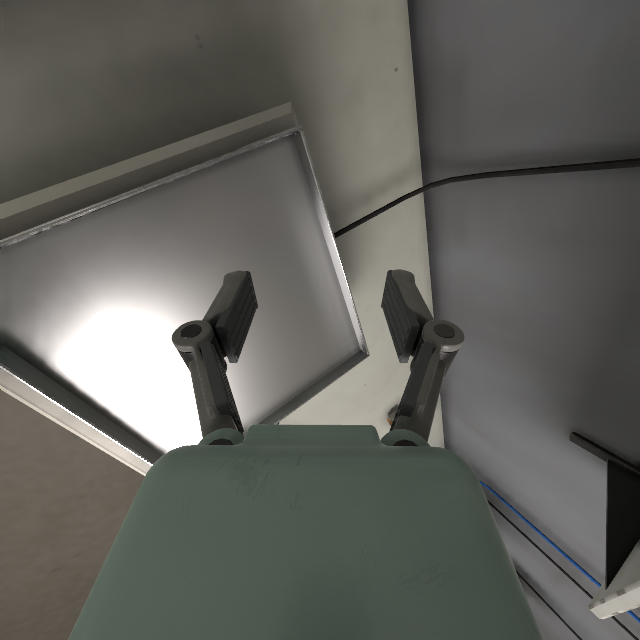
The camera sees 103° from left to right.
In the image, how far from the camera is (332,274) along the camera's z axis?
11.06 inches

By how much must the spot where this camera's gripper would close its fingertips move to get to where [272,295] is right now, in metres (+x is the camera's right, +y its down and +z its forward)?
(-0.047, -0.013, 0.119)

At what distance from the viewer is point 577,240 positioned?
33.3cm

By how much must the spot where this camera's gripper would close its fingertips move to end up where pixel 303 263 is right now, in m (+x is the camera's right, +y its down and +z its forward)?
(-0.016, -0.046, 0.122)

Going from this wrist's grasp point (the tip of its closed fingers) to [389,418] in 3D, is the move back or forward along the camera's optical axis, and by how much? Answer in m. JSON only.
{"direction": "forward", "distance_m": 0.554}

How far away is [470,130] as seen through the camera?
0.37 metres

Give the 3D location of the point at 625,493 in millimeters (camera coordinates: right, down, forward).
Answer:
(499, 283, 412)

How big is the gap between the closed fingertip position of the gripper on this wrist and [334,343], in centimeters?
19.1

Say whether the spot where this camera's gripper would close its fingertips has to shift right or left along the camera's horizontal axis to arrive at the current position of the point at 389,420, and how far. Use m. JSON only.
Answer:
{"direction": "right", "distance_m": 0.198}

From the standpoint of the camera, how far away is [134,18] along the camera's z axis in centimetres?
23.0

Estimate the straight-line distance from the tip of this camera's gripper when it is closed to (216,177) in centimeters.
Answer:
13.9

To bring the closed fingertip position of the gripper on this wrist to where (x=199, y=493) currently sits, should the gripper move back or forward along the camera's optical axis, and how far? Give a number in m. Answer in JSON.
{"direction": "back", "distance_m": 0.088}

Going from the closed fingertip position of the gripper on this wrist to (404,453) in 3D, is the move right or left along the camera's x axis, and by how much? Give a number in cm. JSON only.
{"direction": "right", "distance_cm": 1.9}

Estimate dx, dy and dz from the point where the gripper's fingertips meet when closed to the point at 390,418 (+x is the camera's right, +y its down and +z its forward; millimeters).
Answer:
(193, 281, 552)

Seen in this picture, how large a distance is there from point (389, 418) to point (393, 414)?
1.6 centimetres

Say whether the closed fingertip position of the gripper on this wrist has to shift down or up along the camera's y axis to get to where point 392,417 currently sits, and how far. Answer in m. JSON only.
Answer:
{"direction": "down", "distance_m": 0.278}

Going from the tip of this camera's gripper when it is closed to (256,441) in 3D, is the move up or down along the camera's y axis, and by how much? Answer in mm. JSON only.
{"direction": "down", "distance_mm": 40}

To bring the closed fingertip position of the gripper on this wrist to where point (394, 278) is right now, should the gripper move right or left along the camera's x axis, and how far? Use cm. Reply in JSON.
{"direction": "right", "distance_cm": 3.8}

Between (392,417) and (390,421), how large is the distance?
1.37 inches
